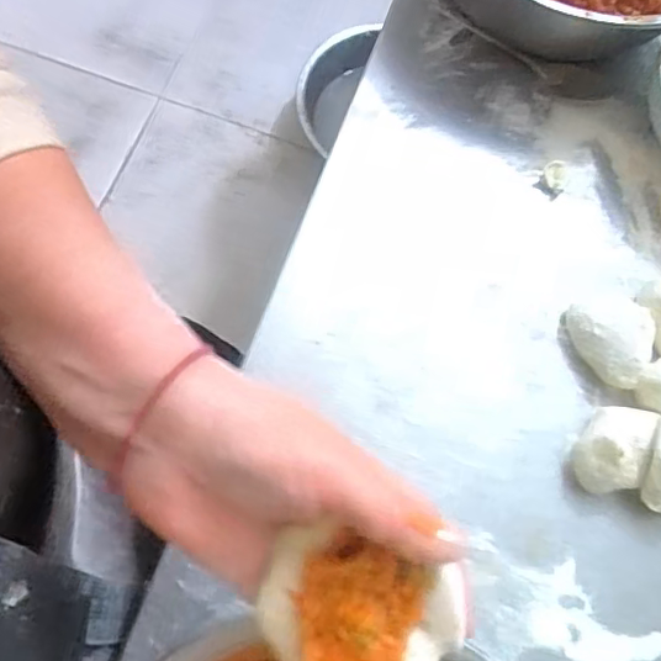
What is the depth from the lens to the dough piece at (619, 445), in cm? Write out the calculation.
Edges: (570, 451), (651, 450)
Physical size across the line of sight ≈ 4.9 cm
Apparent size = √((651 − 570)² + (451 − 450)²) = 81 px
Focal length ≈ 690 px
Depth = focal length × physical size / apparent size = 690 × 4.9 / 81 = 41.7 cm
